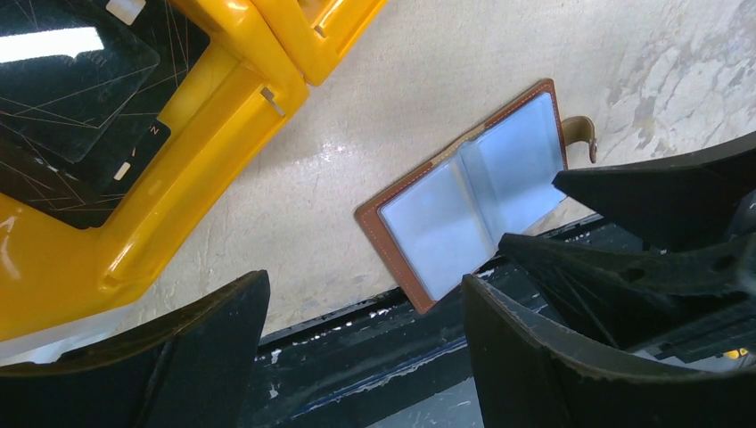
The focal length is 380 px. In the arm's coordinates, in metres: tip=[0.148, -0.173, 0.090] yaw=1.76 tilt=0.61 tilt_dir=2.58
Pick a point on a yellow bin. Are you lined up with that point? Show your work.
Yellow bin: pixel (77, 272)
Spot straight below the gripper: (305, 205)
Gap right in the image ≈ -0.099 m
Gap up in the image ≈ 0.004 m
Image right, in the arm's axes = (cos(yaw), sin(yaw)) = (cos(1.76), sin(1.76)) = (-0.188, 0.982)
Image up, in the arm's axes = (-sin(yaw), cos(yaw)) = (-0.982, -0.188)
Move = gap right * image right + gap up * image up = -0.099 * (-0.188, 0.982) + 0.004 * (-0.982, -0.188) = (0.015, -0.098) m
New position = tip + move = (0.148, -0.173) + (0.015, -0.098) = (0.163, -0.271) m
Distance to move = sqrt(0.015^2 + (-0.098)^2) = 0.099 m
Lined up (within 0.02 m)? 0.099 >= 0.02, so no
